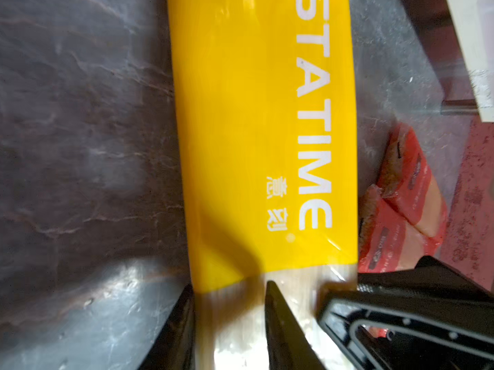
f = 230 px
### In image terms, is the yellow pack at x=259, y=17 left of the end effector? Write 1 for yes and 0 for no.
0

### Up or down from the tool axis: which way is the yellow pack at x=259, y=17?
Up.

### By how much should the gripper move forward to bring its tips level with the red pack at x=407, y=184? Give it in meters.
0.154 m.

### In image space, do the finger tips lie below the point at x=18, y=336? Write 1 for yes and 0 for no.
0.

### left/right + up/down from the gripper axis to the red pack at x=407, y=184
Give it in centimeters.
19.8 cm right and 4.6 cm down.

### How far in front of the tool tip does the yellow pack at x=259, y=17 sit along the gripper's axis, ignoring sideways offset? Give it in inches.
1.9 in.

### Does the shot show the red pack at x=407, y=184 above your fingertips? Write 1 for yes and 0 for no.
1.

